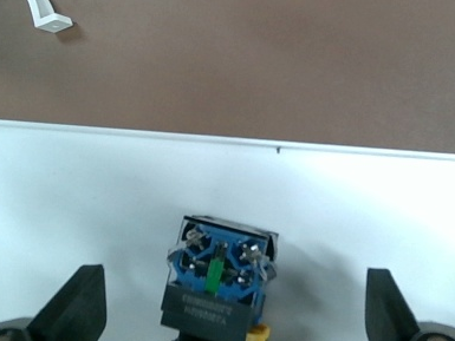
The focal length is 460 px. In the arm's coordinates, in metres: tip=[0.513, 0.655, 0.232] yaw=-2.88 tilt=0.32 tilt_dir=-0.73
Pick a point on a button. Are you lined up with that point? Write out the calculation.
Button: pixel (215, 295)
Where the gripper would land: (250, 269)
Offset right in the picture ≈ -0.013 m
Offset up in the picture ≈ -0.009 m
Picture right, in the arm's axes = (cos(yaw), sin(yaw)) = (cos(-2.88), sin(-2.88)) = (-0.966, -0.259)
Picture up, in the arm's axes = (-sin(yaw), cos(yaw)) = (0.259, -0.966)
Move = offset right * picture right + offset up * picture up = -0.013 * (-0.966, -0.259) + (-0.009) * (0.259, -0.966) = (0.010, 0.012) m
New position = tip + move = (0.513, 0.655) + (0.010, 0.012) = (0.523, 0.667) m
Length of the move = sqrt(0.010^2 + 0.012^2) = 0.016 m
Lined up (within 0.02 m)? 0.016 < 0.02, so yes
